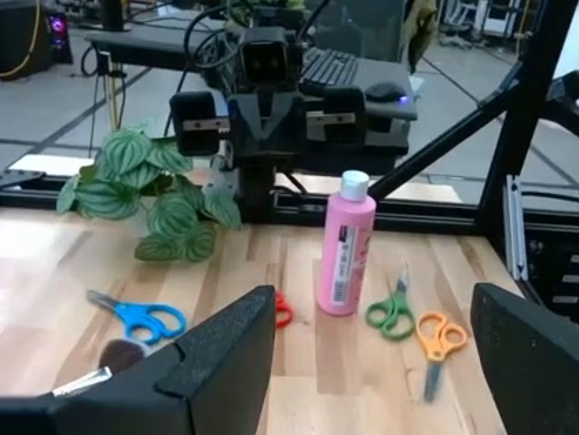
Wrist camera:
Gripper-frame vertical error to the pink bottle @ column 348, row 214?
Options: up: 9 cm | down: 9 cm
down: 9 cm
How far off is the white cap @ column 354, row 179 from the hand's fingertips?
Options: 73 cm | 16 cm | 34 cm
34 cm
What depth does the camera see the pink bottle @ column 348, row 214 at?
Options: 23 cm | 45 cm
45 cm
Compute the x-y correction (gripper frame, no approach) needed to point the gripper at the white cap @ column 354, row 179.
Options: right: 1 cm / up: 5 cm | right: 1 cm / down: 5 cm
right: 1 cm / down: 5 cm
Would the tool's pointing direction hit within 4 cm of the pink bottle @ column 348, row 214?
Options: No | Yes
No
